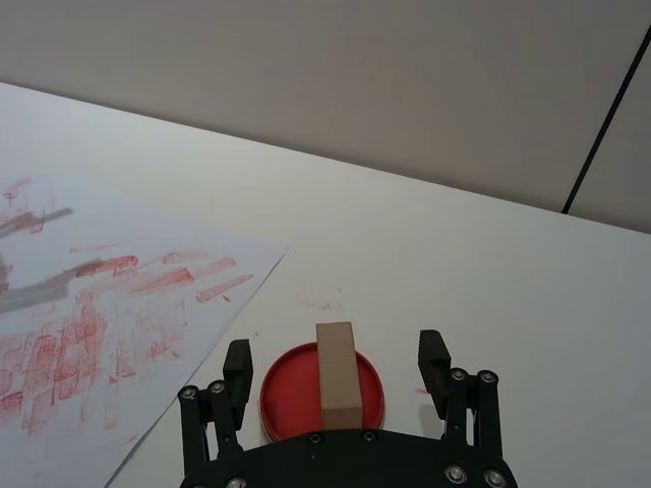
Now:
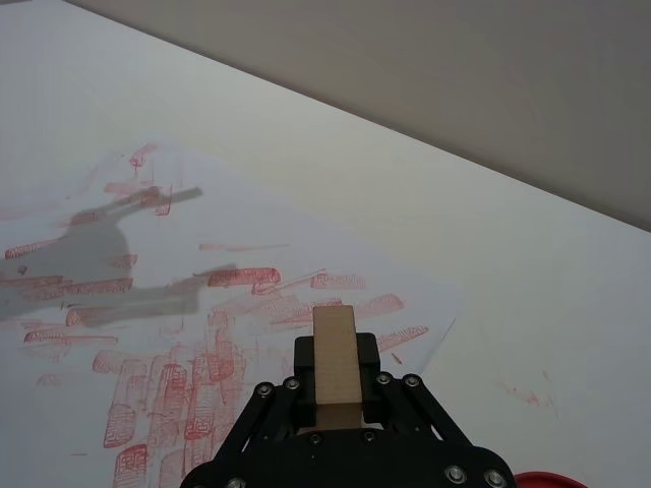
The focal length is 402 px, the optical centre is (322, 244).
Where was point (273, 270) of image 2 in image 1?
[132, 257]
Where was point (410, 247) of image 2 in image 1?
[246, 222]
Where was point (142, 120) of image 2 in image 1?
[16, 161]
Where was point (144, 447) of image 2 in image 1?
[20, 393]
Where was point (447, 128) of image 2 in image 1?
[280, 129]
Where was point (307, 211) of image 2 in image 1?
[163, 210]
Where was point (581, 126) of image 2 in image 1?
[366, 111]
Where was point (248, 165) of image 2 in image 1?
[114, 183]
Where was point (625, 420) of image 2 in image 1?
[390, 306]
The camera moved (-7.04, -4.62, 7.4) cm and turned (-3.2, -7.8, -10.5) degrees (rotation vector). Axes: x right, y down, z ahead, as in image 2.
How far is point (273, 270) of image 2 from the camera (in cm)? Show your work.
Match in image 1: (132, 257)
Lens distortion: small
Corrected for the turn = (132, 257) rotated by (3.2, 7.8, 10.5) degrees = (197, 206)
Disparity in x = 197 - 273 = -76 px
Pixels from centre = 197 - 322 = -125 px
Depth = (focal length * move right - pixels from centre * move ahead) / disparity = (402 * (-7.04) - (-125) * 7.4) / (-76) = (-2830.08 - (-925)) / (-76) = -1905.08 / (-76) = 25.1 cm
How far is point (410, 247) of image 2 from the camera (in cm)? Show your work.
Match in image 1: (246, 222)
Lens distortion: small
Corrected for the turn = (246, 222) rotated by (3.2, 7.8, 10.5) degrees = (308, 192)
Disparity in x = 308 - 410 = -102 px
Pixels from centre = 308 - 322 = -14 px
Depth = (focal length * move right - pixels from centre * move ahead) / disparity = (402 * (-7.04) - (-14) * 7.4) / (-102) = (-2830.08 - (-103.6)) / (-102) = -2726.48 / (-102) = 26.7 cm
